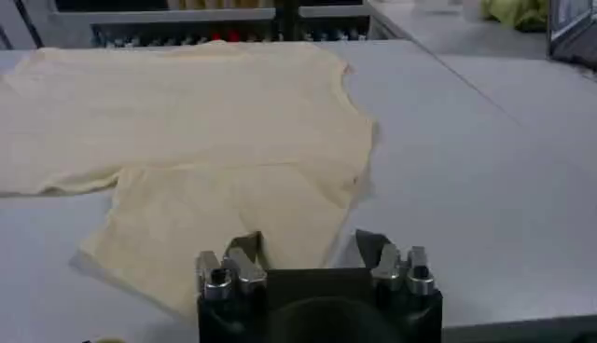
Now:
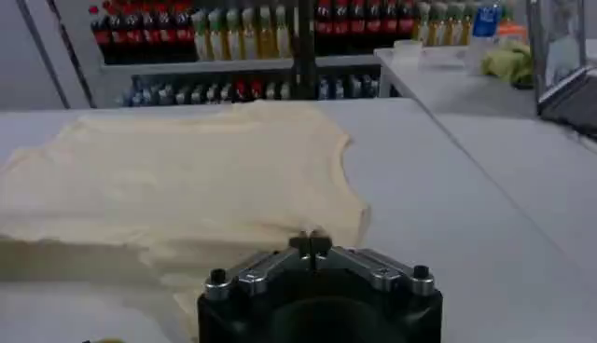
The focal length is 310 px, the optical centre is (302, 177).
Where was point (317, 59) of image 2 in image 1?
[301, 8]
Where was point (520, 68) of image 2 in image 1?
[524, 10]
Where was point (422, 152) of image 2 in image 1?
[428, 90]
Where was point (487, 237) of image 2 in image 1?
[514, 174]
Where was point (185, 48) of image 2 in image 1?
out of view
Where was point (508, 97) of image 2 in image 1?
[512, 39]
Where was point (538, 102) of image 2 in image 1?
[551, 40]
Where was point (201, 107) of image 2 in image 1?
[173, 48]
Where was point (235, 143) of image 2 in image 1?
[214, 82]
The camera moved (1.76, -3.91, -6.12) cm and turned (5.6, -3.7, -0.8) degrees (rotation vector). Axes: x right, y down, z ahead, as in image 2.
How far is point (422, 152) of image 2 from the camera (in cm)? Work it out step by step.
Same point in image 1: (428, 90)
Lens distortion: small
Without the rotation = (428, 90) rotated by (-5.6, 3.7, 0.8) degrees = (450, 122)
Disparity in y = 122 - 152 = -30 px
Pixels from centre = 122 - 177 = -55 px
Depth = (focal length · move down - pixels from centre · move ahead) / disparity = (310 · (-3.91) - (-55) · (-6.12)) / (-30) = (-1212.1 - 336.6) / (-30) = -1548.7 / (-30) = 51.6 cm
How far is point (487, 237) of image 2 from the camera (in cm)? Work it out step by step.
Same point in image 1: (514, 174)
Lens distortion: small
Without the rotation = (514, 174) rotated by (-5.6, 3.7, 0.8) degrees = (546, 208)
Disparity in x = 546 - 487 = 59 px
Pixels from centre = 546 - 302 = 244 px
Depth = (focal length · move right - pixels from centre · move ahead) / disparity = (310 · 1.76 - 244 · (-6.12)) / 59 = (545.6 - (-1493.28)) / 59 = 2038.88 / 59 = 34.6 cm
